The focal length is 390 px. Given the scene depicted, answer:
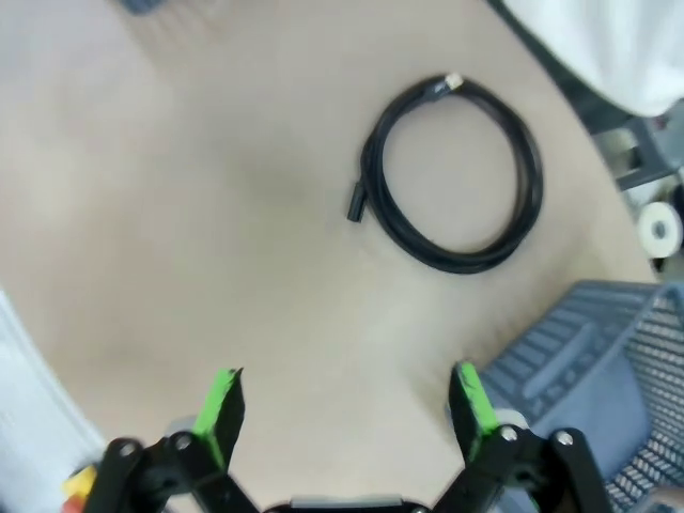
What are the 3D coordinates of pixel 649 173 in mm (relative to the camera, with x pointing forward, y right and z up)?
(906, 954, 282)

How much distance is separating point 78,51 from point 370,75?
311 millimetres

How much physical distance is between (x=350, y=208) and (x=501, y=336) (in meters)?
0.18

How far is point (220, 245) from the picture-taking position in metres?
0.32

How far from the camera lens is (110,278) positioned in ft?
1.04

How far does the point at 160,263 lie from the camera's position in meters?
0.32

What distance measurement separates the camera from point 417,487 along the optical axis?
347 millimetres

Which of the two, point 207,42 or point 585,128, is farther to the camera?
point 585,128

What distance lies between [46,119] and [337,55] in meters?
0.31

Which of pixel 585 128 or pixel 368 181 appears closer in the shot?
pixel 368 181

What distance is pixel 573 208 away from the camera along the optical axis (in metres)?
0.33

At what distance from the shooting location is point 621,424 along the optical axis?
0.35 meters

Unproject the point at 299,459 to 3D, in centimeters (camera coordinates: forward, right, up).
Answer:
(33.8, -4.1, -18.8)

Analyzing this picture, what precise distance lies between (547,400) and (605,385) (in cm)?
19.6

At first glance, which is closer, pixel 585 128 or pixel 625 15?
pixel 625 15

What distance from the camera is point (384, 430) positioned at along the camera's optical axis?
339 mm

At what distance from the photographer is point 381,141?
30.4 cm

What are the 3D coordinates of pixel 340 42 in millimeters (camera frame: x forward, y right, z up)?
(311, -2, 201)

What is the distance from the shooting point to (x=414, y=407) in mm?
339

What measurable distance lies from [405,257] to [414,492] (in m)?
0.24

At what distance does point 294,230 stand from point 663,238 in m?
1.52
